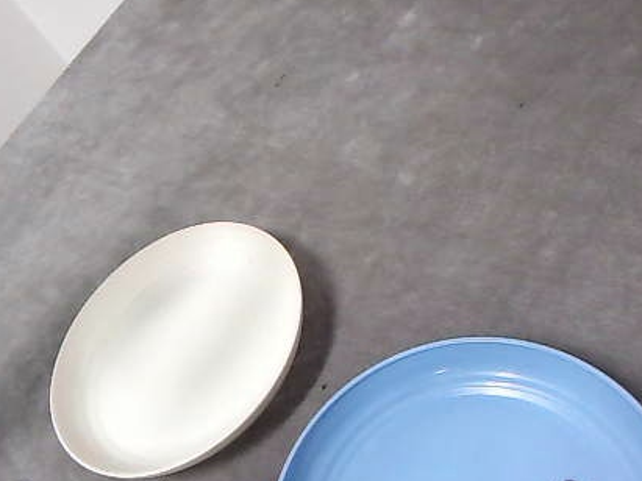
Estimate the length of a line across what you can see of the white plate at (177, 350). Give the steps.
Physical size ≈ 19.6 cm
Edge pixels: (72, 456), (282, 246)
Size in the image = √((282 - 72)² + (456 - 246)²) = 297 px
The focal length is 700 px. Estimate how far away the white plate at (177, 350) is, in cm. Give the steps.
Distance = focal length × physical size / size in the image = 700 × 19.6 / 297 = 46.2 cm
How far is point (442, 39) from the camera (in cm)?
55.8
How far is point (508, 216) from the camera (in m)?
0.442
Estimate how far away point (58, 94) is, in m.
0.806
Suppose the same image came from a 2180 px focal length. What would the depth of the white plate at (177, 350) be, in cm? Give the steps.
Distance = focal length × physical size / size in the image = 2180 × 19.6 / 297 = 143.9 cm
